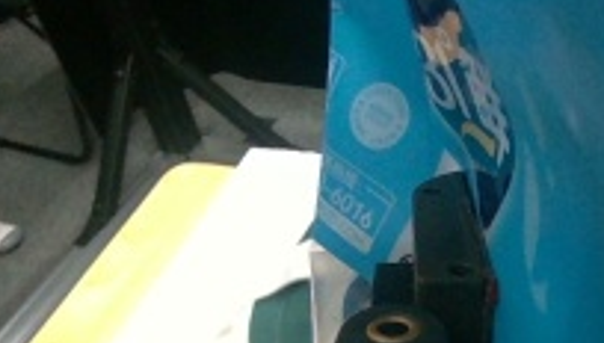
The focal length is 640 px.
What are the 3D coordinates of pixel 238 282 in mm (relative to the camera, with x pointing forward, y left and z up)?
(523, 49, -89)

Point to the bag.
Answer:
[552, 149]

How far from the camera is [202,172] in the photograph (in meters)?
0.667

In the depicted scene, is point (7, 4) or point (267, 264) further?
point (7, 4)

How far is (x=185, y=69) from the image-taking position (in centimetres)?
156.3

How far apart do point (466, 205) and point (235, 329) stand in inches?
15.93

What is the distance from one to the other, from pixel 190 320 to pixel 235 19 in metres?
1.248

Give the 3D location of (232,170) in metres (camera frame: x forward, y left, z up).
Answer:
(0.660, 0.066, 0.001)

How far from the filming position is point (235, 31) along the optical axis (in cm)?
167.4

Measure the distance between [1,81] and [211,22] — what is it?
0.860 meters

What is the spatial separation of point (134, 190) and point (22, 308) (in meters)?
0.367

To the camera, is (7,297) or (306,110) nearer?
(7,297)

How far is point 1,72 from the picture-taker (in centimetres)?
222.3

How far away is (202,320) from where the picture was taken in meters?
0.500

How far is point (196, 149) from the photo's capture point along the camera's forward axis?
1.725m

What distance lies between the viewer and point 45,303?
4.627 ft

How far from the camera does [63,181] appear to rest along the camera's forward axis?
1728mm
